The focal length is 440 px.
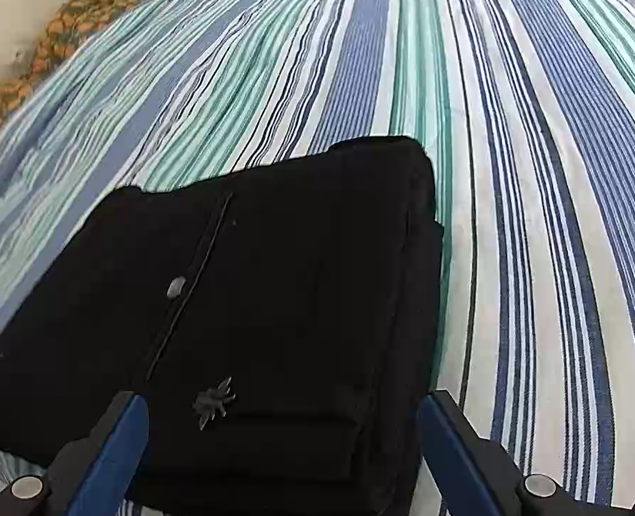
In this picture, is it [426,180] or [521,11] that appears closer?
[426,180]

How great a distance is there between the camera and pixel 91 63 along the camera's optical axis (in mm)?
846

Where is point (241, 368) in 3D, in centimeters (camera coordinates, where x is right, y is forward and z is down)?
(-2.9, 16.1, 4.2)

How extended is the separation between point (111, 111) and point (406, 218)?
605 mm

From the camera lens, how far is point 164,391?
16.9cm

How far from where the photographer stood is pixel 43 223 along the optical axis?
1.579 feet

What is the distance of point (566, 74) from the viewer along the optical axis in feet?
0.972

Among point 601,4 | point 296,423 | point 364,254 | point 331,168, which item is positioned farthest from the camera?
point 601,4

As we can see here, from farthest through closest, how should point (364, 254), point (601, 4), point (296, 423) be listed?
point (601, 4)
point (364, 254)
point (296, 423)

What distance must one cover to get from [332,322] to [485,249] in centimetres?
11.0

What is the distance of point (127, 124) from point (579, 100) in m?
0.551

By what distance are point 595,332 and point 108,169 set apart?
1.733 ft

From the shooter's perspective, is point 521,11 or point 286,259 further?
point 521,11

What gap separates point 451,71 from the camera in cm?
35.3

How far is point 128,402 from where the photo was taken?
95 mm

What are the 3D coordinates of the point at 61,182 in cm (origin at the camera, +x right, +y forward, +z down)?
(-36.1, 54.2, -11.2)

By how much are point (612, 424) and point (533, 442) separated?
3.5 cm

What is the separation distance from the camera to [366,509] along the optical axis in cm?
12.3

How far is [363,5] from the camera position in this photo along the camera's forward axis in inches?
20.67

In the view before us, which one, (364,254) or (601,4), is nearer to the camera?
(364,254)

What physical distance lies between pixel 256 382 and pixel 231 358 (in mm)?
18

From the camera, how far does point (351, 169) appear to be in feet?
0.692

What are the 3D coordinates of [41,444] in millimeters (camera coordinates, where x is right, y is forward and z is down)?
(-146, 184, 99)
